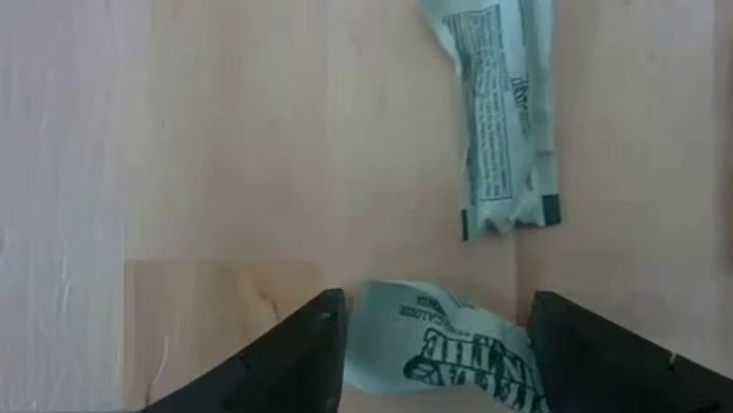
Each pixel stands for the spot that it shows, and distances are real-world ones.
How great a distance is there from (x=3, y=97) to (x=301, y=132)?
6.5cm

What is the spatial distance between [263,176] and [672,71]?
9.5 centimetres

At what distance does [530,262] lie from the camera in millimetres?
108

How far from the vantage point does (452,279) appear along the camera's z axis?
0.108 meters

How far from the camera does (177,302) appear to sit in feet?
0.361

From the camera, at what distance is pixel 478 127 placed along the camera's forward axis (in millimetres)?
105

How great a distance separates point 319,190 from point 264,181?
0.040 ft

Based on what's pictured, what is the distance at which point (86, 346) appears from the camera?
110mm

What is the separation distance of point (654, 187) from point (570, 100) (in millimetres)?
27

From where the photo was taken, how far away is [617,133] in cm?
10.8

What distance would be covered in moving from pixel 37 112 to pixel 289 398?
89 mm

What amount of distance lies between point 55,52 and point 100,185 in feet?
0.100

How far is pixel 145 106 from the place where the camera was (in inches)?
4.39

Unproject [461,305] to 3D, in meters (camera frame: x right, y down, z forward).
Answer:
(0.021, 0.022, 0.106)

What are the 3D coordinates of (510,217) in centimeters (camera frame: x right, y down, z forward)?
(3.1, 0.2, 10.3)

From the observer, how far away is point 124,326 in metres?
0.110

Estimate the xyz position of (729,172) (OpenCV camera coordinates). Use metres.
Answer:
(0.082, -0.008, 0.107)

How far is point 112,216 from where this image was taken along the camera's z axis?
4.37 inches
